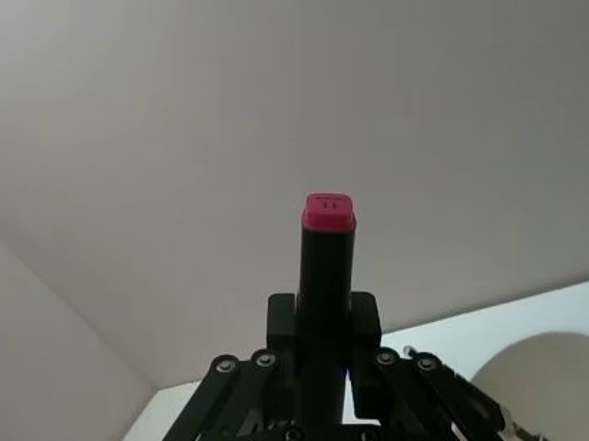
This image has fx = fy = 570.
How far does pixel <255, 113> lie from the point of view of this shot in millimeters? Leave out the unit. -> 527
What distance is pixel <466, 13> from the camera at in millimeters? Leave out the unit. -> 389
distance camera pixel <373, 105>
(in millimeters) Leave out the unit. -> 468
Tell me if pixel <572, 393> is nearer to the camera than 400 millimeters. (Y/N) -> Y
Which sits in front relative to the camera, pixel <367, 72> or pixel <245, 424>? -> pixel <245, 424>
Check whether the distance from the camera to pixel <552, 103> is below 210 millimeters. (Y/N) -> N
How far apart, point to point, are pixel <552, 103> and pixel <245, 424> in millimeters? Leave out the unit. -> 358
